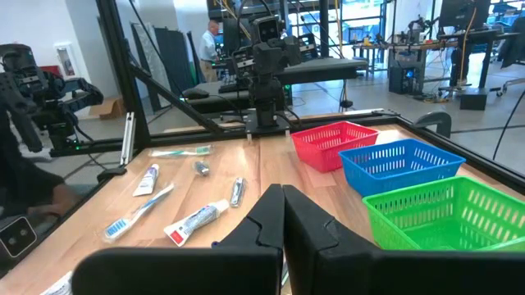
Prompt: Would you say the toothbrush near [113, 232] is left or right of the gripper? Tell me briefly.
Response: Confirmed: left.

Prompt: How much approach distance remains between the fingertips and the toothbrush near [113, 232]? Roughly is fine. Tell me briefly.
Response: About 9 inches along the axis.

Prompt: Tool frame: the toothbrush near [113, 232]'s up/down offset from the tool axis? Roughly is fine. Tell me briefly.
Response: I'd say 7 inches down.

